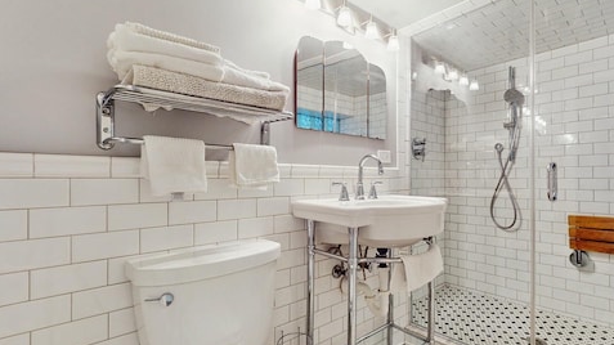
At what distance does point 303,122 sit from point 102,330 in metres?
1.08

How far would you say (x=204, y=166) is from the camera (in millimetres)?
1138

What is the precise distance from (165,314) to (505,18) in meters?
2.23

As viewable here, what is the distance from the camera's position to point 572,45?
1983 mm

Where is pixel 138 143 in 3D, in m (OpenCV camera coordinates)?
(-0.52, -0.09, 1.11)

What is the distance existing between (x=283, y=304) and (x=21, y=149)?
3.44ft

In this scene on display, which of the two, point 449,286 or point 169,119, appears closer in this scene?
point 169,119

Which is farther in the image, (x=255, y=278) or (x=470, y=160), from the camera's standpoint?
(x=470, y=160)

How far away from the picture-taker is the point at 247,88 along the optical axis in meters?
1.20

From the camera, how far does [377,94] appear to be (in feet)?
6.42

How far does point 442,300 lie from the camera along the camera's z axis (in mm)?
2249

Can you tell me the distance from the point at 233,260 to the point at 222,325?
20cm

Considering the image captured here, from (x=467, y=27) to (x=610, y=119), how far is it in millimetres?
1104

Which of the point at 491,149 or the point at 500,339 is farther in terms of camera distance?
the point at 491,149

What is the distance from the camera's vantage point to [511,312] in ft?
6.60

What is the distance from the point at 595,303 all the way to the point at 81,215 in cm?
280

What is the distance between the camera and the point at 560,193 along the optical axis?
2041mm

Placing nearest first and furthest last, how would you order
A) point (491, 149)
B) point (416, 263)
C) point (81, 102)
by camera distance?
point (81, 102) → point (416, 263) → point (491, 149)

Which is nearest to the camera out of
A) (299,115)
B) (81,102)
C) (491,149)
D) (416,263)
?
(81,102)

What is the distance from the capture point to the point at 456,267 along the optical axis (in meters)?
2.31

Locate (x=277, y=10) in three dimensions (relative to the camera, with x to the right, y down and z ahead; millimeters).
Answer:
(-122, -738, 1535)

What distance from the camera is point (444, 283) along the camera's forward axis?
2.32 meters

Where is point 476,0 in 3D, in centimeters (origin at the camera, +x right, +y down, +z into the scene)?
(98, -98, 176)
